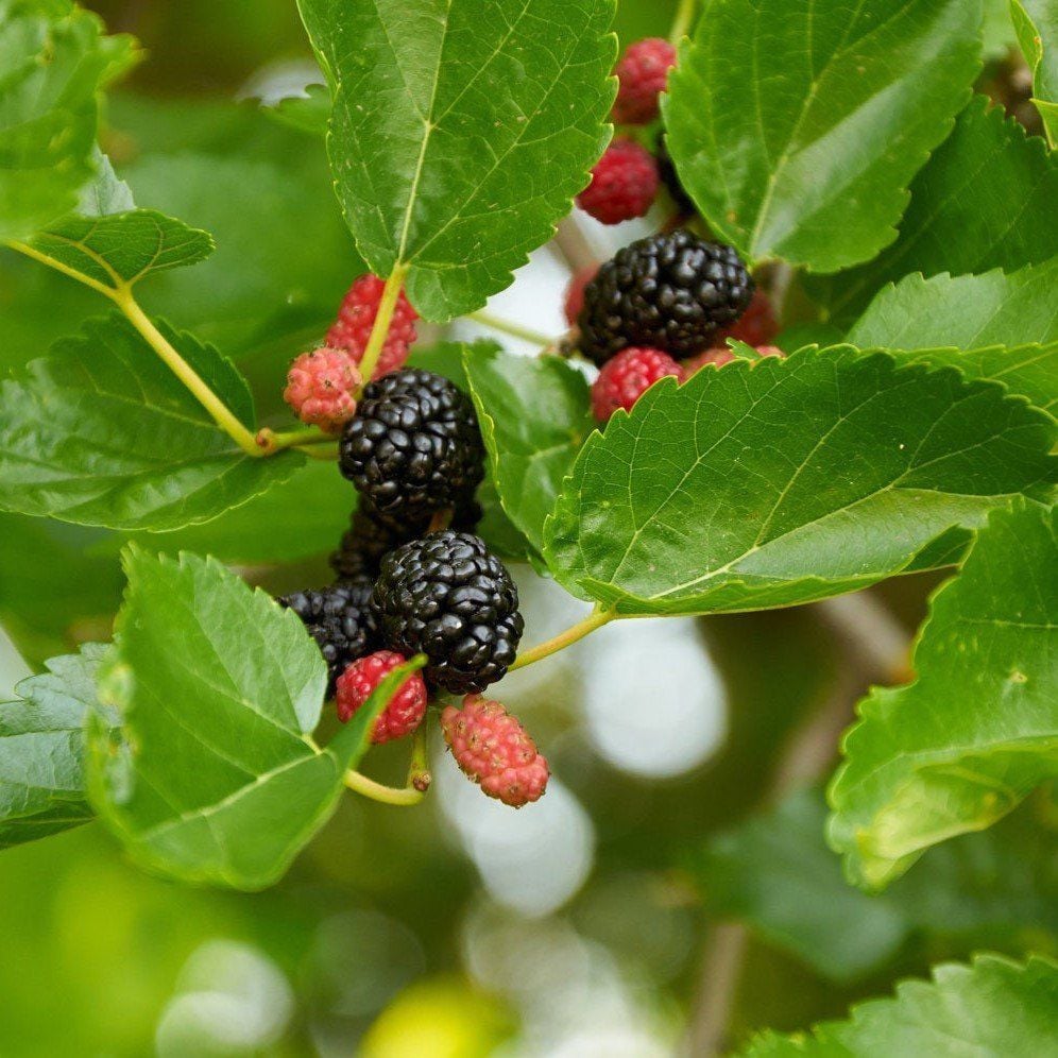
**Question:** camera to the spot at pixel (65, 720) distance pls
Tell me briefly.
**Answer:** Around 250mm.

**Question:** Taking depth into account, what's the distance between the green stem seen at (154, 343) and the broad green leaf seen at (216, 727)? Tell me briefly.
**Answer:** Roughly 63mm.

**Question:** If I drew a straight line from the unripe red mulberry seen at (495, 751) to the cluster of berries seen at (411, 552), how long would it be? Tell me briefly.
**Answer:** About 28mm apart.

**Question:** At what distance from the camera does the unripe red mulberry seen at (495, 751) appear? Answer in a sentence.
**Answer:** The unripe red mulberry seen at (495, 751) sits about 241mm away.

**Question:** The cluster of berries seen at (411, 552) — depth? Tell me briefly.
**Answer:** Estimated at 249mm.

